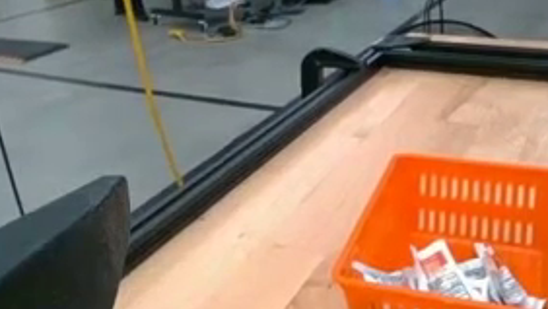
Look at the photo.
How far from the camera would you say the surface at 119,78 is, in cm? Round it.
287
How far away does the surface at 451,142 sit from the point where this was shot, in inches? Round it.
22
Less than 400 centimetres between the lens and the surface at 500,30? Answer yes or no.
yes
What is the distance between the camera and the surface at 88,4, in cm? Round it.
438
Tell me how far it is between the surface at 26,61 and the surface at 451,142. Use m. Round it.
3.12
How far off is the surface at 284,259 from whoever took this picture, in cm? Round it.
43
